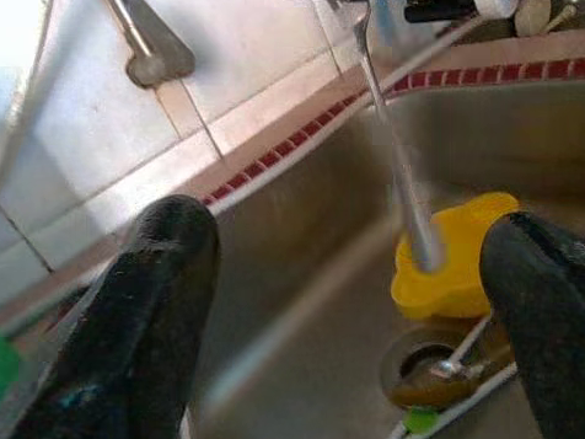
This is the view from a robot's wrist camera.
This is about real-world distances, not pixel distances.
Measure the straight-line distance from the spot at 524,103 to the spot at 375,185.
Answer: About 16.9 centimeters, straight-line.
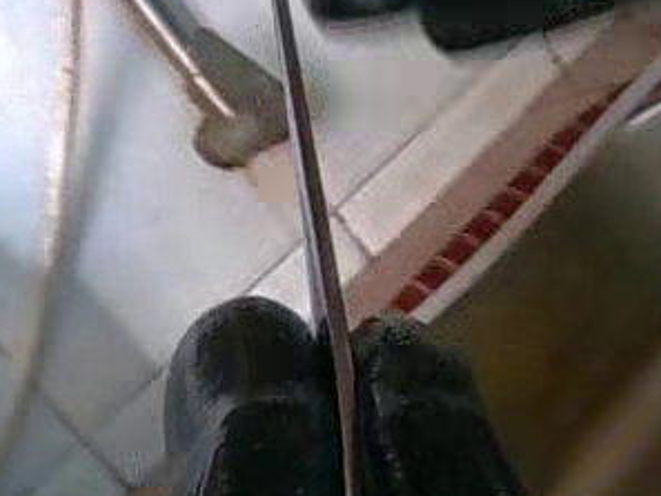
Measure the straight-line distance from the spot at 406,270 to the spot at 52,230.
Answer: About 19.2 centimeters, straight-line.
